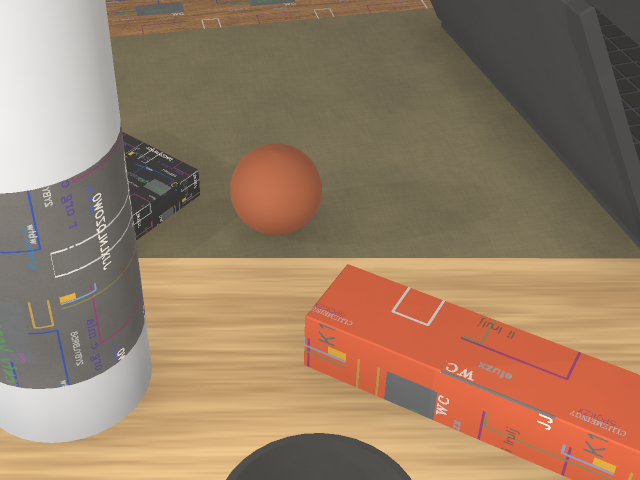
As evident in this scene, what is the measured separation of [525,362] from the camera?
1.591 ft

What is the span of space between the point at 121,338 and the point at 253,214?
0.141 meters

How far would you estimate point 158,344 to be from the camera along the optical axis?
54.0cm

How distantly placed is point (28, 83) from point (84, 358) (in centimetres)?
14.7

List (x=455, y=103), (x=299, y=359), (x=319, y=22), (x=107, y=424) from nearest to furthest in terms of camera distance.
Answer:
(x=107, y=424) < (x=299, y=359) < (x=455, y=103) < (x=319, y=22)

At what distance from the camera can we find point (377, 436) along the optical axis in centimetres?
49.5

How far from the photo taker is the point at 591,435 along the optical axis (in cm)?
45.4

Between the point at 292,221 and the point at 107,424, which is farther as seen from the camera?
the point at 292,221

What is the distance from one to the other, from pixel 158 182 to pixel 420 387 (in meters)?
0.222

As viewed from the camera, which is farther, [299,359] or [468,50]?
[468,50]

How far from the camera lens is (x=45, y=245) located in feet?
1.340

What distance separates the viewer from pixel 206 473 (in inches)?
18.74

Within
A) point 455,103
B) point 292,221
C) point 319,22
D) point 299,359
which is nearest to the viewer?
point 299,359

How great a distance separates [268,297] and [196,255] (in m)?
0.058

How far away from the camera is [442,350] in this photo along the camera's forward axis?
49.0cm

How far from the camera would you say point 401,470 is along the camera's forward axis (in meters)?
0.365

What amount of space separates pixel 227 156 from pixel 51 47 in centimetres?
31.8

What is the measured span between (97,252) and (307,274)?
0.181 meters

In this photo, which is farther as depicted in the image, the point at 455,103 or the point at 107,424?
the point at 455,103

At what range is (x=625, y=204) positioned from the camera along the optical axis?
584mm

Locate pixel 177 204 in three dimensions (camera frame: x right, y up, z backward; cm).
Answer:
(-9.0, 2.2, -62.3)

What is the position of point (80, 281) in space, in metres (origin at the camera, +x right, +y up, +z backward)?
(-0.104, -0.018, -0.430)

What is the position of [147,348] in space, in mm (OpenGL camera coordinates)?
(-89, -56, -508)
